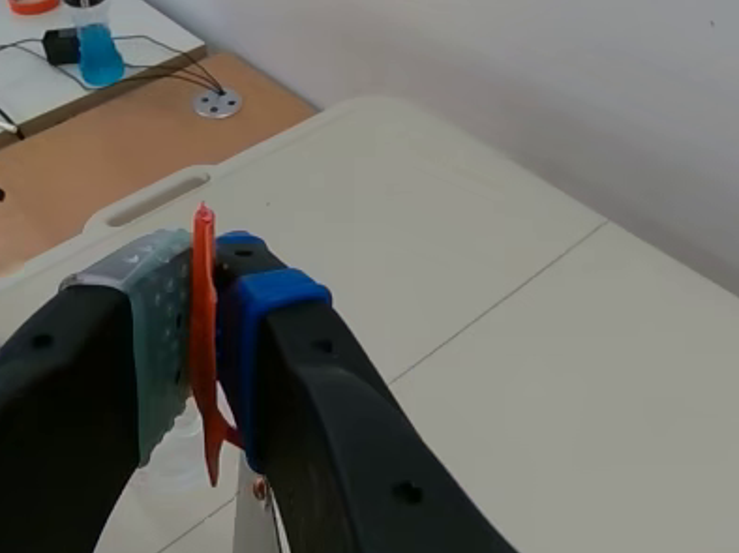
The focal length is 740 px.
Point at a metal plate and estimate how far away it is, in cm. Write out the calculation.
Location: (212, 105)
Endpoints: (194, 104), (242, 104)
Size in the image = 242 − 194 = 48 px
Physical size ≈ 7.5 cm
Depth = focal length × physical size ÷ size in the image = 740 × 7.5 ÷ 48 = 115.6 cm
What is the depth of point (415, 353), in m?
0.52
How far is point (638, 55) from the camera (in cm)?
65.7
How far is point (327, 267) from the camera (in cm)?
58.6
